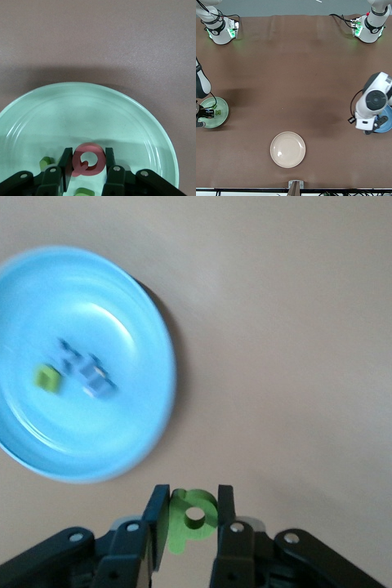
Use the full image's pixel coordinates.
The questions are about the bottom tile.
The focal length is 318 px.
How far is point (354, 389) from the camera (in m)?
0.254
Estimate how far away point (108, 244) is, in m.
0.272
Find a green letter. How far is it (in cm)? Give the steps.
Location: (48, 378)
Edges: (35, 372), (60, 383)
Apparent span = sqrt((60 - 35)**2 + (383 - 372)**2) = 27 px
Actual span ~ 2.6 cm
Depth = focal length * actual span / apparent span = 318 * 2.6 / 27 = 30.6 cm
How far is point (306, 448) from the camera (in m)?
0.268
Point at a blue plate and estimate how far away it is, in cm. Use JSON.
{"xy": [14, 303], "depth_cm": 28.1}
